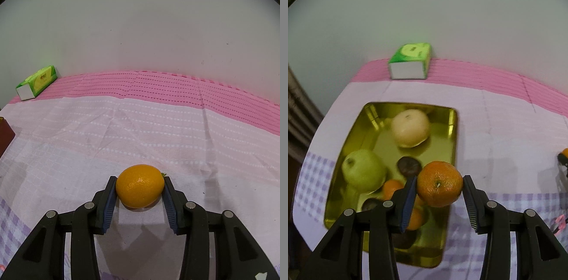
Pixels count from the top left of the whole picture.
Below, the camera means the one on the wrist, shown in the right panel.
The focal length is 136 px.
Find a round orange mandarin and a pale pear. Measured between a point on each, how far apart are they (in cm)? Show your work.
Round orange mandarin: at (439, 186), depth: about 10.1 cm
Pale pear: at (409, 128), depth: about 20.2 cm
Gap in the image plane: about 7.2 cm
Depth gap = 20.2 - 10.1 = 10.1 cm
Total distance = sqrt(gap in the image plane^2 + depth gap^2) = sqrt(7.2^2 + 10.1^2) = 12.4 cm
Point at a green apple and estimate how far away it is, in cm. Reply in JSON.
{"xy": [362, 170], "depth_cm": 15.3}
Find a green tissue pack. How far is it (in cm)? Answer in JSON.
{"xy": [410, 60], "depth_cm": 28.2}
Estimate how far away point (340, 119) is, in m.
0.265
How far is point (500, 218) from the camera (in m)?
0.061
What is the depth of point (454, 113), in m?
0.218
